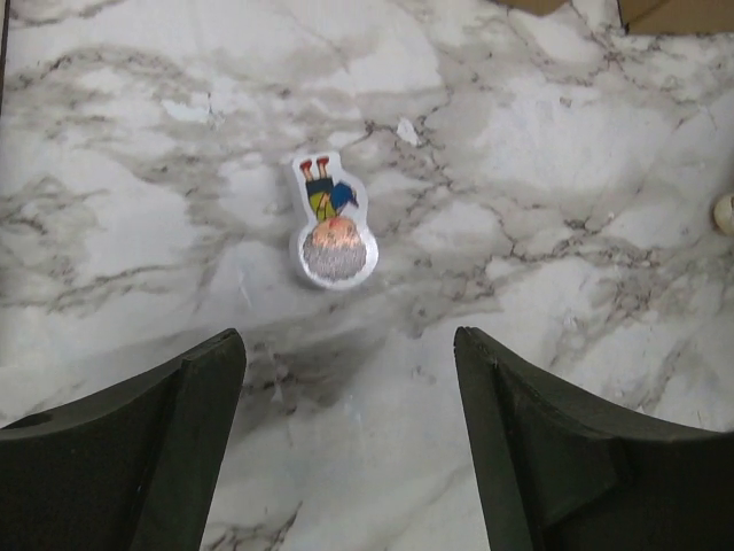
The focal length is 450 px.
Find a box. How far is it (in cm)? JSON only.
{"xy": [671, 17], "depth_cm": 22.8}
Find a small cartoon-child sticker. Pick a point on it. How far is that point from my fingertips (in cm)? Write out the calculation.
Where the fingertips would meet: at (349, 337), depth ~ 14.9 cm
Small cartoon-child sticker: at (335, 246), depth ~ 16.2 cm
Ahead = object depth - fingertip depth = 16.2 - 14.9 = 1.3 cm
Right of the fingertips ~ -0.6 cm
Down from the fingertips ~ -3.1 cm
Distance = sqrt(ahead**2 + right**2 + down**2) = sqrt(1.3**2 + (-0.6)**2 + (-3.1)**2) = 3.4 cm
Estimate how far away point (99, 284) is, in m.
0.149
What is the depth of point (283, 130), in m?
0.171
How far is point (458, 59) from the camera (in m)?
0.198
